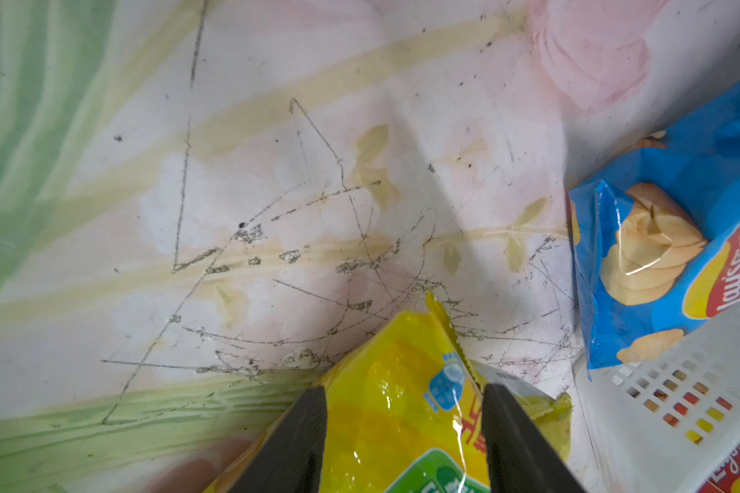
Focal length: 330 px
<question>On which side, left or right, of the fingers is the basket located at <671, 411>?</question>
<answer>right</answer>
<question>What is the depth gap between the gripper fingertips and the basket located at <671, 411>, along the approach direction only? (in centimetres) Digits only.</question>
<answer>8.3</answer>
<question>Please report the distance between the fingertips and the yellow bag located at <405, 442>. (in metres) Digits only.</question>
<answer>0.026</answer>
